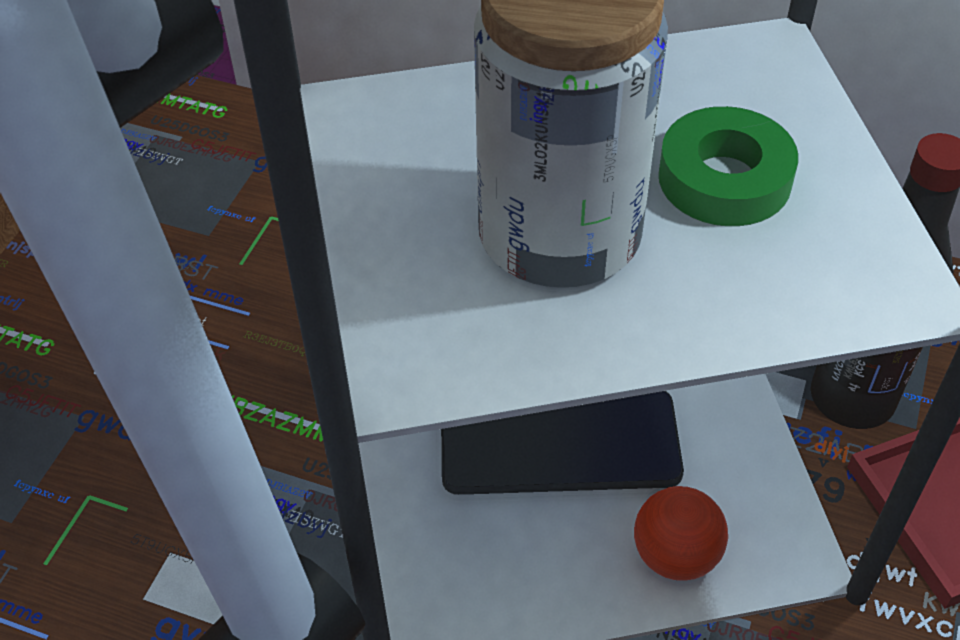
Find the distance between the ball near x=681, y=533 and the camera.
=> The range from the camera to the ball near x=681, y=533 is 732 millimetres.
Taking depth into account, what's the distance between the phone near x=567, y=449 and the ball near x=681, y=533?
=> From the phone near x=567, y=449 to the ball near x=681, y=533 it is 118 millimetres.
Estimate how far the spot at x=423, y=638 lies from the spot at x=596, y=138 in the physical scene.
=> The distance of the spot at x=596, y=138 from the spot at x=423, y=638 is about 372 millimetres.
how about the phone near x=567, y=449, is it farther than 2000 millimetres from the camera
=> no
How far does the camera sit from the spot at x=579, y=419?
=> Seen from the camera, the spot at x=579, y=419 lies at a depth of 840 millimetres.
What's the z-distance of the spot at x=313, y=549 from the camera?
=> Along the camera's viewing axis, the spot at x=313, y=549 is 795 millimetres out.
